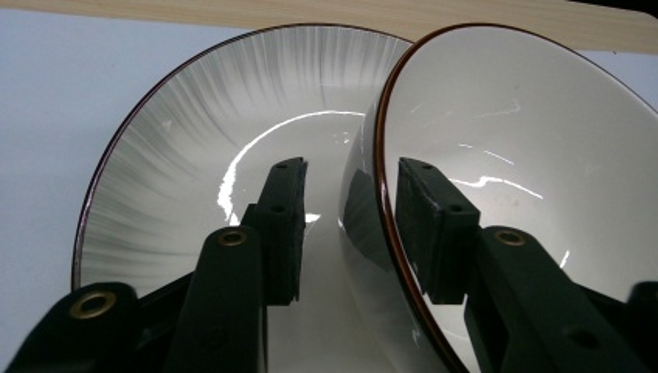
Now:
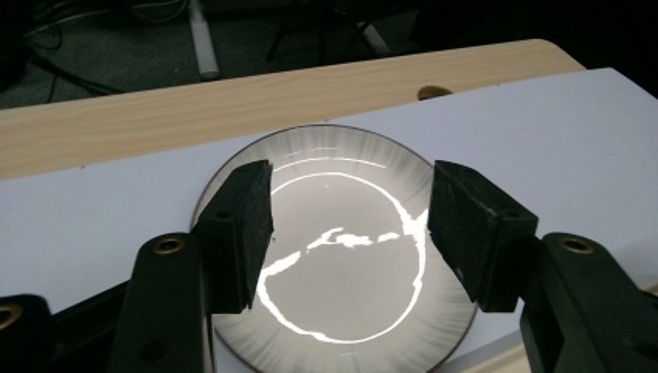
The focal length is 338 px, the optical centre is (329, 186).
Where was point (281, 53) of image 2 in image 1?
out of view
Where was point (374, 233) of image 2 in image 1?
hidden
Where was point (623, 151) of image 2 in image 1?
out of view
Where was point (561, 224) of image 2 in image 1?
out of view
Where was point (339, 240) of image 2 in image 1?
hidden
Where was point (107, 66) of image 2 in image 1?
out of view
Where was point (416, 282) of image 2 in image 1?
hidden
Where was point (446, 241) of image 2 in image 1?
on the gripper
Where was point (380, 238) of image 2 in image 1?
hidden
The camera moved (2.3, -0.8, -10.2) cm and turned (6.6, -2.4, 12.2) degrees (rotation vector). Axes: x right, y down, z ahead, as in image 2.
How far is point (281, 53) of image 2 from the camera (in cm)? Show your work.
Same point in image 1: out of view, so can't triangulate
Depth ≈ 139.7 cm
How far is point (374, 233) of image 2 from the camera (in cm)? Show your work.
Same point in image 1: hidden, so can't triangulate
Depth ≈ 24.6 cm
